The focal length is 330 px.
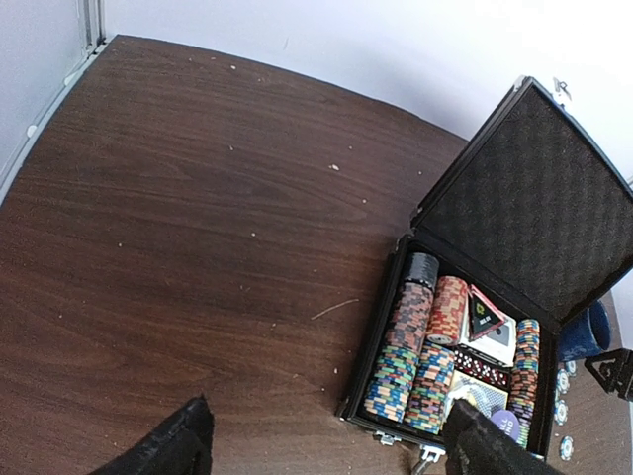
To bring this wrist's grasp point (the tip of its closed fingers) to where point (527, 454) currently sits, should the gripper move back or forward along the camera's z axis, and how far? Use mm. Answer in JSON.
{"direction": "back", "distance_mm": 37}

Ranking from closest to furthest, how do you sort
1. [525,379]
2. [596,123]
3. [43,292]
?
1. [43,292]
2. [525,379]
3. [596,123]

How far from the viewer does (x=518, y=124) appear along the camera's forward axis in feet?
0.894

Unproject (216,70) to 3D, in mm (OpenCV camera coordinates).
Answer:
(-153, -246, 404)

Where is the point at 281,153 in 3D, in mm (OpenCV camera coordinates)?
(-52, -109, 379)

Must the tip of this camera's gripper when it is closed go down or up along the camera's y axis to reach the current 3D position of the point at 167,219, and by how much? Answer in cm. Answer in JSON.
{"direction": "up", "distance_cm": 8.0}

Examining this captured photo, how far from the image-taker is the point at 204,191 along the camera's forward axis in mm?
322

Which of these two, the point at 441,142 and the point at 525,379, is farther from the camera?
the point at 441,142

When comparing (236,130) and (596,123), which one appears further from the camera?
(596,123)

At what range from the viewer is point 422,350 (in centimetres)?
30.3

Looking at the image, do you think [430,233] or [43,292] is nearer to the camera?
[43,292]

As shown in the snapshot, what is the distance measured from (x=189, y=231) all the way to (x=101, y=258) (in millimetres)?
89

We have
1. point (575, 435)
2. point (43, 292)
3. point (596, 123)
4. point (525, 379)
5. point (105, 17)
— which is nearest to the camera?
point (43, 292)

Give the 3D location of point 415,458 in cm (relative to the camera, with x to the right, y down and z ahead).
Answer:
(9.1, 21.4, 28.1)

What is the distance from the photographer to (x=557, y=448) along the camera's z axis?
0.350 m

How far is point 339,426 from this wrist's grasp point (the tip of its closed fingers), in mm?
210

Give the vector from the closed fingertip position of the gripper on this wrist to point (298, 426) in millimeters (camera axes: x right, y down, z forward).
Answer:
(-25, 102, 167)

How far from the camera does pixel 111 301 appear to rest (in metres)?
0.243

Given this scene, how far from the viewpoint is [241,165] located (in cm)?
35.2

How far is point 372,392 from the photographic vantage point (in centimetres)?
26.4

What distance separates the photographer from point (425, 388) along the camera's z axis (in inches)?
10.88

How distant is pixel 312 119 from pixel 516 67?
1.131ft

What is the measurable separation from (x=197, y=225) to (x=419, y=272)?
0.226 m

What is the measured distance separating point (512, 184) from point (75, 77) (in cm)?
55.7

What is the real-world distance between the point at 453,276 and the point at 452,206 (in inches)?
2.98

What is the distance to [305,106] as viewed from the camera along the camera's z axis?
1.416 feet

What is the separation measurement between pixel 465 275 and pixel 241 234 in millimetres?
249
